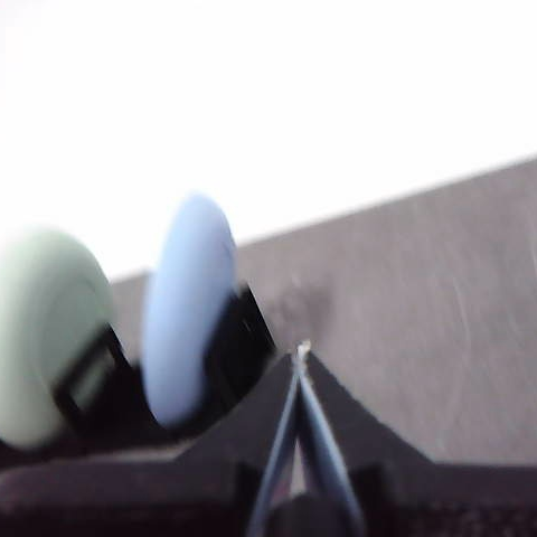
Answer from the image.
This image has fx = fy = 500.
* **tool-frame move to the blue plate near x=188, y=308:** left: 8.2 cm, down: 9.0 cm and forward: 22.0 cm
